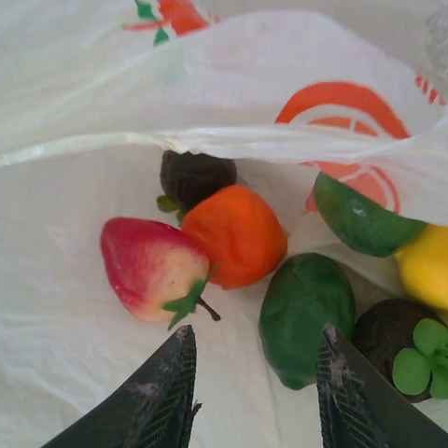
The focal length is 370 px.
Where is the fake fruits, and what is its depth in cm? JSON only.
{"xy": [239, 252], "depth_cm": 24.3}
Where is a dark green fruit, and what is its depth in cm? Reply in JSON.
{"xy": [300, 300], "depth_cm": 22.7}
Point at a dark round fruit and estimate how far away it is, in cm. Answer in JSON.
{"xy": [196, 178], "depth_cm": 27.6}
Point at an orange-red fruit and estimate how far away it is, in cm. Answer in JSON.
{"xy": [230, 229], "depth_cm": 24.5}
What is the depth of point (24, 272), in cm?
35.4
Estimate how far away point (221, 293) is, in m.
0.30
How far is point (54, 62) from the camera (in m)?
0.38
